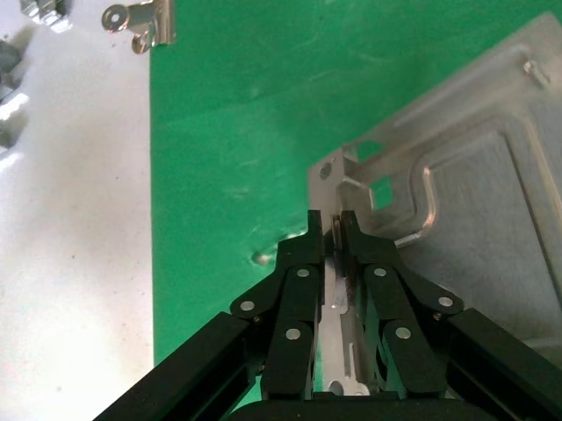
### Figure out whether pixel (409, 151) or pixel (12, 381) is nearer the camera.
pixel (409, 151)

### How far does pixel (35, 56) lie from the point of view of this shot (millimetres)?
574

### Where along the depth axis is pixel (232, 125), counting from the camera (millimetres)?
268

